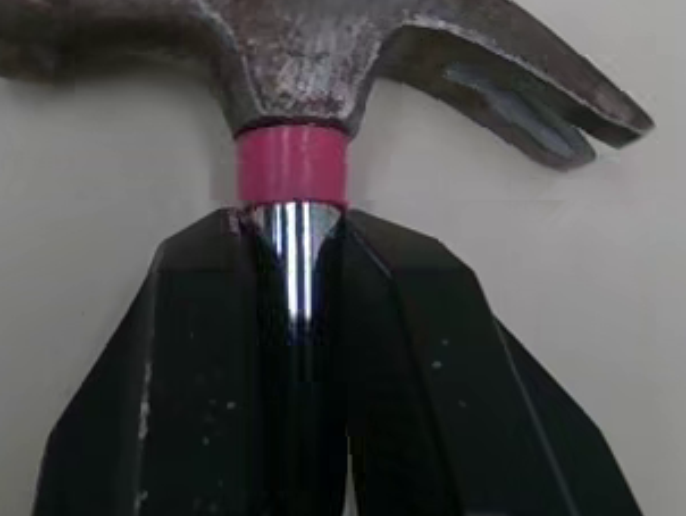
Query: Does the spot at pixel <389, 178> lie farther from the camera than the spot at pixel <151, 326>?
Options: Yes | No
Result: Yes
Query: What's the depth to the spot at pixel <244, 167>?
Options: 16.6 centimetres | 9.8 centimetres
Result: 9.8 centimetres
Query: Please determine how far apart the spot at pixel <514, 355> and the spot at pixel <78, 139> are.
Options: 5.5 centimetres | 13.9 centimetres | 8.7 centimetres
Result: 5.5 centimetres
